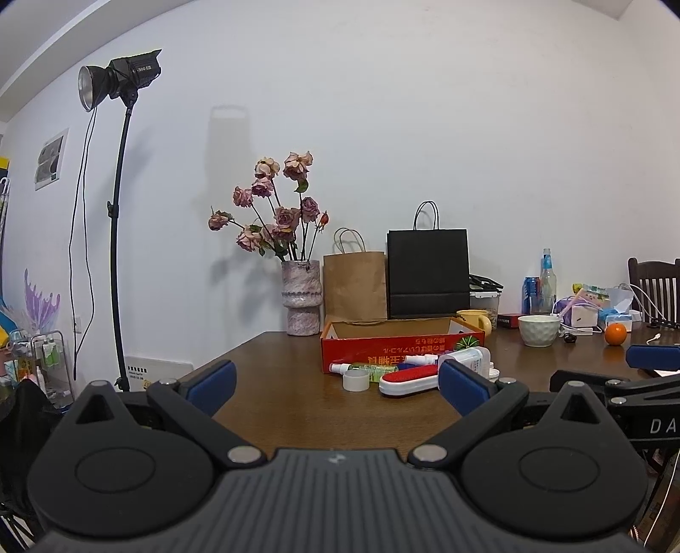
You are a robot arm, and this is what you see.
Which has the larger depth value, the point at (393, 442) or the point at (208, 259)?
the point at (208, 259)
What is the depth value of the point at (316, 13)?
108.7 centimeters
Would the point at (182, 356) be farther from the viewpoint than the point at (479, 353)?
yep
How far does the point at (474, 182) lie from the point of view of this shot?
103.3 centimeters
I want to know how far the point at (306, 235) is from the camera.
101.9 centimeters
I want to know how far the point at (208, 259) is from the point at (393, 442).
104.8 centimeters
